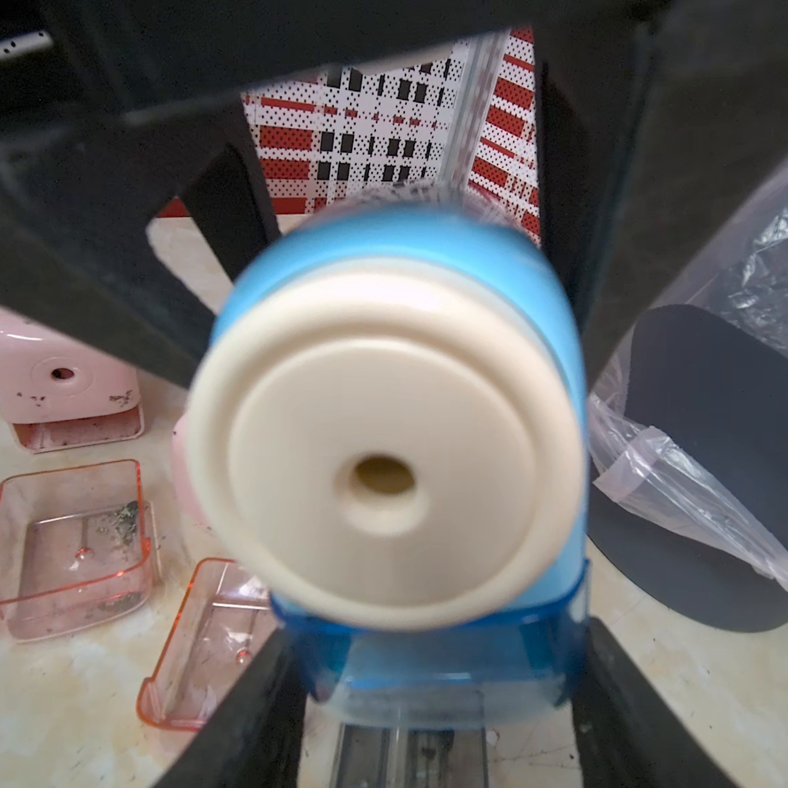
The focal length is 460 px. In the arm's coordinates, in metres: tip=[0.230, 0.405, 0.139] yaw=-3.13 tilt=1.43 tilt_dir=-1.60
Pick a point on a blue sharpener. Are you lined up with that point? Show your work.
Blue sharpener: pixel (390, 457)
Going straight down, the gripper lands at: (436, 659)
Error right in the image: about -0.020 m
Error up in the image: about -0.006 m (measured in the arm's xy plane; from this camera angle, the point appears above the landing spot)
Image right, in the arm's axes = (cos(yaw), sin(yaw)) = (cos(-3.13), sin(-3.13)) = (-1.000, -0.012)
Image up, in the arm's axes = (-sin(yaw), cos(yaw)) = (0.012, -1.000)
Move = error right * image right + error up * image up = -0.020 * (-1.000, -0.012) + (-0.006) * (0.012, -1.000) = (0.020, 0.006) m
Goal = tip + move = (0.230, 0.405) + (0.020, 0.006) = (0.250, 0.411) m
Length of the move = sqrt(0.020^2 + 0.006^2) = 0.021 m
Lined up (within 0.02 m)? 0.021 >= 0.02, so no
